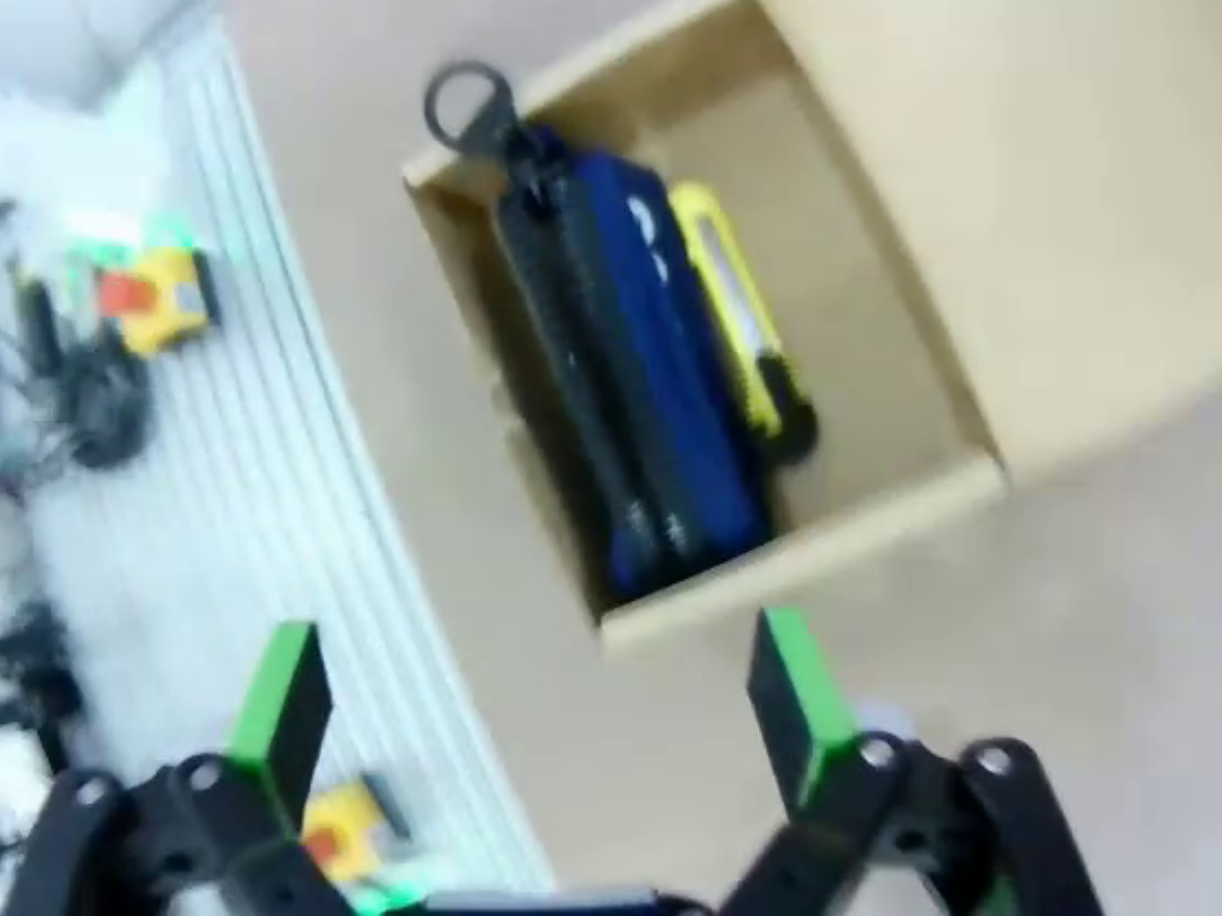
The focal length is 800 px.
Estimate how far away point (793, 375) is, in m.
0.37
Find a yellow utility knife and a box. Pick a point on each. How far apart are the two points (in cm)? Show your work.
Yellow utility knife: at (778, 408), depth ≈ 36.8 cm
Box: at (969, 172), depth ≈ 26.1 cm
Gap in the image plane ≈ 10.1 cm
Depth gap = 36.8 − 26.1 = 10.7 cm
Distance = √(gap in the image plane² + depth gap²) = √(10.1² + 10.7²) = 14.7 cm
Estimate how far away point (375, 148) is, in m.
0.47
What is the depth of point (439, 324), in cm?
45.6
